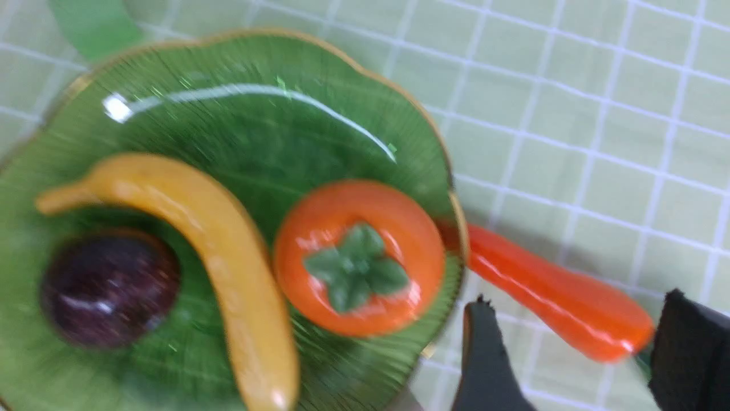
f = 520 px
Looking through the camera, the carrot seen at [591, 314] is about 10 inches away.
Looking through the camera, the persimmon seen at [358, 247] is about 9 inches away.
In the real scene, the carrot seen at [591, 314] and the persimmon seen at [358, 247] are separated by 5 inches, point to point.
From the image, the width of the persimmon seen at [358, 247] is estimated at 3 inches.
